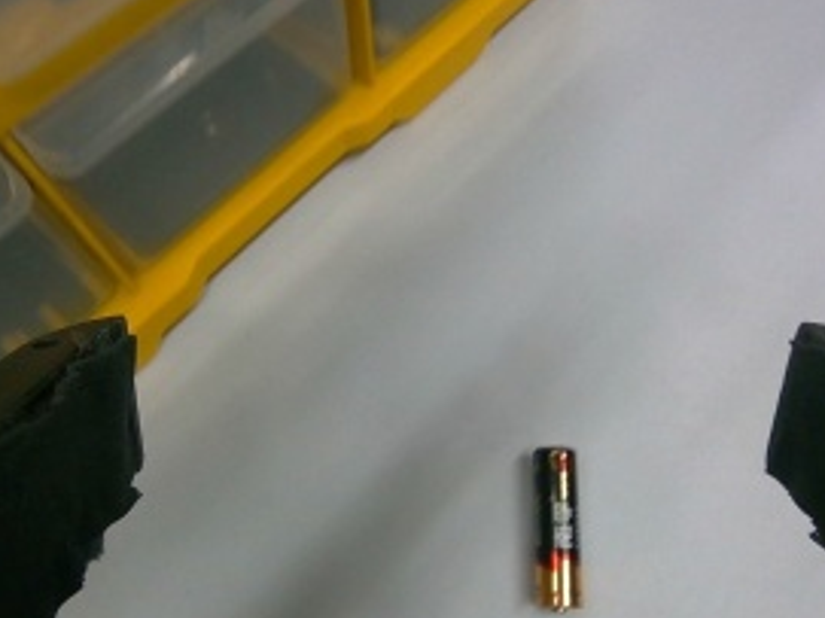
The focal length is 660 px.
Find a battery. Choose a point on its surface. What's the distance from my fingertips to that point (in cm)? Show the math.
Where the fingertips would meet: at (448, 367), depth ≈ 11.4 cm
Battery: at (555, 528), depth ≈ 20.4 cm
Forward = object depth - fingertip depth = 20.4 - 11.4 = 9.0 cm
Right of the fingertips ≈ 4.1 cm
Down from the fingertips ≈ 5.6 cm
Distance = √(forward² + right² + down²) = √(9.0² + 4.1² + 5.6²) = 11.4 cm
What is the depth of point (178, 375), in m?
0.24
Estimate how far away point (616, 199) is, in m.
0.27
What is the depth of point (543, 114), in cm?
28.5
